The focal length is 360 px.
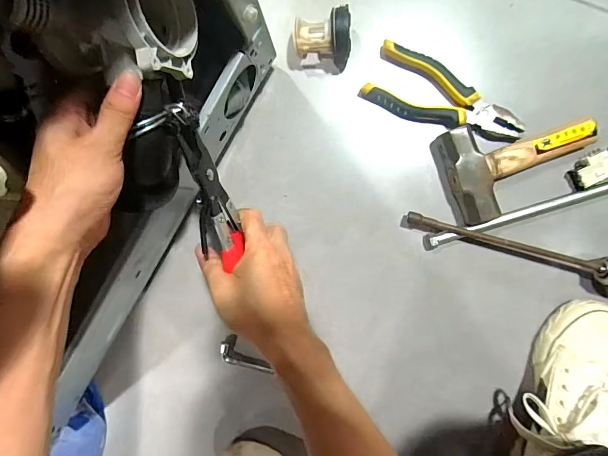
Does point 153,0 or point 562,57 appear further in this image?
point 562,57

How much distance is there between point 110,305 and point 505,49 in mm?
539

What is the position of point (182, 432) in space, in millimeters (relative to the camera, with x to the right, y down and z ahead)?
(-165, 277, 492)

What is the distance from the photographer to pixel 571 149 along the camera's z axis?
1.385 ft

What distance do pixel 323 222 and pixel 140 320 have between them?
272 millimetres

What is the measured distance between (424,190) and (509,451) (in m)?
0.349

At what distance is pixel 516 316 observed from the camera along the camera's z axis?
17.84 inches

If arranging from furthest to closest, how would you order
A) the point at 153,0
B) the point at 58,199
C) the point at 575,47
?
the point at 575,47 > the point at 153,0 > the point at 58,199

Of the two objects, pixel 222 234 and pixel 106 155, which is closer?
pixel 106 155

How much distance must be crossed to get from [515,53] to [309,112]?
0.252 metres

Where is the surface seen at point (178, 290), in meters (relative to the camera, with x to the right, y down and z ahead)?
(-0.164, 0.081, 0.475)

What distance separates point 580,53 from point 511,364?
0.383 m

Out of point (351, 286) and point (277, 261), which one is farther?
point (351, 286)

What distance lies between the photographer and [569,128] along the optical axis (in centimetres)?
41.4

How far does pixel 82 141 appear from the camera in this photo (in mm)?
230

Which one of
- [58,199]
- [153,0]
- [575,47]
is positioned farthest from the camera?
[575,47]

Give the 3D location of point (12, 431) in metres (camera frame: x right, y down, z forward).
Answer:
(-0.157, 0.109, 0.196)

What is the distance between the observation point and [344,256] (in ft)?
1.519

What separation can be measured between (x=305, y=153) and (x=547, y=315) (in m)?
0.360

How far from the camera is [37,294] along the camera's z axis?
0.705 ft

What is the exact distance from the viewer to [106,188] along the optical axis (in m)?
0.234

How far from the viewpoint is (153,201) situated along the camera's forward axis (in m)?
0.331

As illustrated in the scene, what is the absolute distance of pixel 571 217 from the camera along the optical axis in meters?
0.436
